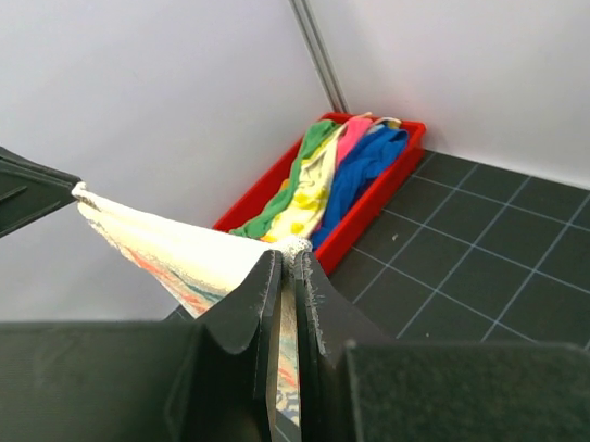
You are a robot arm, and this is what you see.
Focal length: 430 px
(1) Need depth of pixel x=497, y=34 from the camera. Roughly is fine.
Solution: 652mm.
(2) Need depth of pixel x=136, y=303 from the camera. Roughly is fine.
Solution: 911mm.
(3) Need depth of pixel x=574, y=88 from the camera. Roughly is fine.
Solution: 626mm.
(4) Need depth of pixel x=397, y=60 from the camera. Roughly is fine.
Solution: 839mm.
